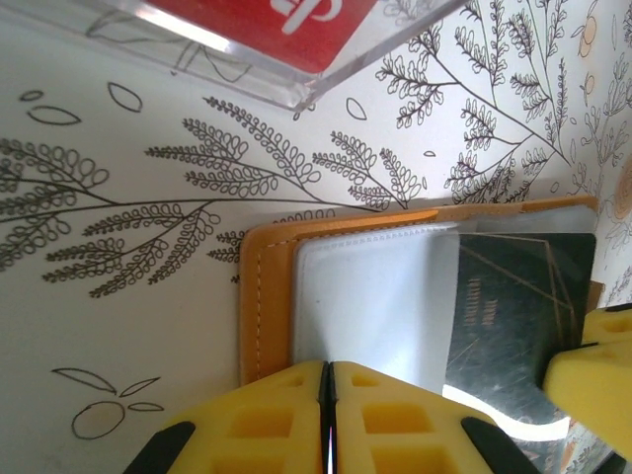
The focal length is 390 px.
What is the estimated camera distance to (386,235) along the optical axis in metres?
0.10

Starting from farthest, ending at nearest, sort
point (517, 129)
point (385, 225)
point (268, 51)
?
1. point (517, 129)
2. point (385, 225)
3. point (268, 51)

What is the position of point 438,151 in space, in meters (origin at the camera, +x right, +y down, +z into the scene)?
(0.034, -0.024, 0.108)

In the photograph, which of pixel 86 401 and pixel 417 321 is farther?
pixel 417 321

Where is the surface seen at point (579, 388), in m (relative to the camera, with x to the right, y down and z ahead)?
(0.077, 0.045, 0.113)

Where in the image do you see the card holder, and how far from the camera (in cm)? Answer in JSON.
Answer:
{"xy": [264, 296], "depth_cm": 8.3}

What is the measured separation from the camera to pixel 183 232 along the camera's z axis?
7.1 cm

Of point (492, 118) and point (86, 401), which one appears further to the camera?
point (492, 118)

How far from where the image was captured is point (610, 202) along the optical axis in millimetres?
197

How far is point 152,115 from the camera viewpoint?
0.06 metres

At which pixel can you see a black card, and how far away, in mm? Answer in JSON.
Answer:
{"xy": [513, 306], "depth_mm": 114}

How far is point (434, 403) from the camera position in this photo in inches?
2.67

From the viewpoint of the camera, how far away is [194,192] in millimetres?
71

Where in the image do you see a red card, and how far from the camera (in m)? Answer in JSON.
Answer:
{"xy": [267, 20], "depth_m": 0.059}

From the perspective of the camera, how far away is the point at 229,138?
0.236 feet

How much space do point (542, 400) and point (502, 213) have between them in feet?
0.21

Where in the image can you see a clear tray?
(296, 89)

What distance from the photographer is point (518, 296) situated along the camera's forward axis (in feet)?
0.37

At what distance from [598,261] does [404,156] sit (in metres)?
0.17

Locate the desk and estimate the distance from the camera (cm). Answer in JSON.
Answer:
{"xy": [118, 296], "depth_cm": 6.8}

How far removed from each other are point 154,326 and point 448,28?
3.89 inches

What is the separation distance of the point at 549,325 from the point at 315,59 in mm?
106
